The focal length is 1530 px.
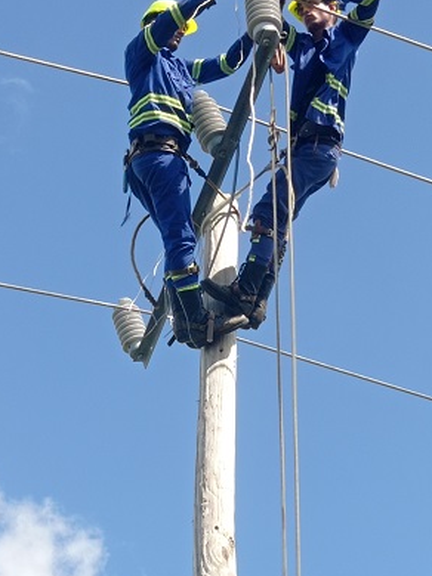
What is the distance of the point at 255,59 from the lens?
6.39 meters

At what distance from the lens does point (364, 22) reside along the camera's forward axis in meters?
7.37

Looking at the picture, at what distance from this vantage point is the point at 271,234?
674 cm

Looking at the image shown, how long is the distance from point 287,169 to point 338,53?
1.03 meters

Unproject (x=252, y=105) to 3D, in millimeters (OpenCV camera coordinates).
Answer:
(154, -772, 6517)

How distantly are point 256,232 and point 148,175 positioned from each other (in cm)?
55

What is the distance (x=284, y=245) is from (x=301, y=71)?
987 millimetres

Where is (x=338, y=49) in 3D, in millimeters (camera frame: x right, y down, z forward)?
(574, -1122, 7252)

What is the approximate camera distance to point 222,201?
22.4ft

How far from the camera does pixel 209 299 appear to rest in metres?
6.48

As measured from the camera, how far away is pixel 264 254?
6639mm

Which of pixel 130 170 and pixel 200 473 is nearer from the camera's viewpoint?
pixel 200 473

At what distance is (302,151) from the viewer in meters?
7.00

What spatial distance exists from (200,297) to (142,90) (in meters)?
1.15

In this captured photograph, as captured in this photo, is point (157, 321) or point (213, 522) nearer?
point (213, 522)

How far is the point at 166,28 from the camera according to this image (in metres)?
6.95

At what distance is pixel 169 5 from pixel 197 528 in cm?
276

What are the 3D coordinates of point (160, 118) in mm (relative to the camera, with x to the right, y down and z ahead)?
(-248, -757, 6889)

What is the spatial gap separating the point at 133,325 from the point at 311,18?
1687 millimetres

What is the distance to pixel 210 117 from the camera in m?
7.07
